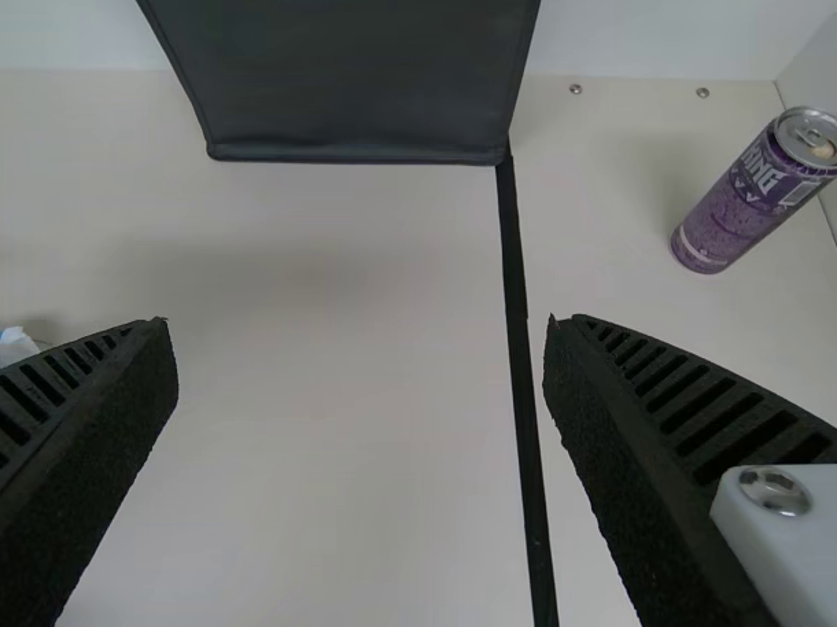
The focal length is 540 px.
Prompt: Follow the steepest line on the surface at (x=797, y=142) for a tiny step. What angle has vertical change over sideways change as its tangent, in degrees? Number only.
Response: 7

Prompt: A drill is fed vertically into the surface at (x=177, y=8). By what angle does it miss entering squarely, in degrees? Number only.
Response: 89

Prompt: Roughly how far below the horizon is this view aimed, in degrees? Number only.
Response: 67

